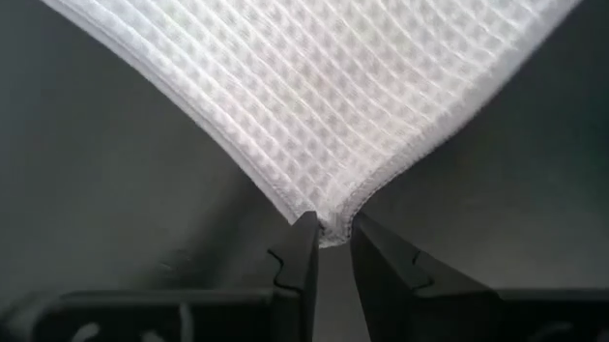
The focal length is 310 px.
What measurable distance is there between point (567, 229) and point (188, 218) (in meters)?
0.186

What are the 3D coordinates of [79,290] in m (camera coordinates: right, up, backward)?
(-0.134, -0.071, -0.185)

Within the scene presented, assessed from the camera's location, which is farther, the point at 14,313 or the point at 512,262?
the point at 14,313

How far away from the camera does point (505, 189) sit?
0.142 metres

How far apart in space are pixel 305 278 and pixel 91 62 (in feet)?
0.473

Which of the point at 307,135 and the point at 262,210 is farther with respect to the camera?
the point at 262,210

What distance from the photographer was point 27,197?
168 mm

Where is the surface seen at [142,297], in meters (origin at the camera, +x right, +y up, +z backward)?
(-0.018, -0.014, -0.035)

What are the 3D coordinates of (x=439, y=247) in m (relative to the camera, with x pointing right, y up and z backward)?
(0.067, -0.038, -0.154)

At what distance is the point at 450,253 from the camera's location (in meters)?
0.155

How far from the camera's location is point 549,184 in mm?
139

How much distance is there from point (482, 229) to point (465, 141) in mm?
46

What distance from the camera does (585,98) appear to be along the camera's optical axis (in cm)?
12.7

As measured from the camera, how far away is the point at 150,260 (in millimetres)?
174

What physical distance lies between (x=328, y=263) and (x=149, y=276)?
10.3cm

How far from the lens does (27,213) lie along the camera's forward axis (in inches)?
6.75

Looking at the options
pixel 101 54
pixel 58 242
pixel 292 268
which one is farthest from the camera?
pixel 58 242

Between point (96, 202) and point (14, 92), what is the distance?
6.3cm

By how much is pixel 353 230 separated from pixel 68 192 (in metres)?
0.156

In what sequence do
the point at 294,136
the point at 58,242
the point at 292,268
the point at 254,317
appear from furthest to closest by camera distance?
1. the point at 58,242
2. the point at 294,136
3. the point at 292,268
4. the point at 254,317

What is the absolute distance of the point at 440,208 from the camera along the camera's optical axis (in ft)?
0.485

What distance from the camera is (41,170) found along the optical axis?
16.2cm

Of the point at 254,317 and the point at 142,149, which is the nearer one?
the point at 254,317
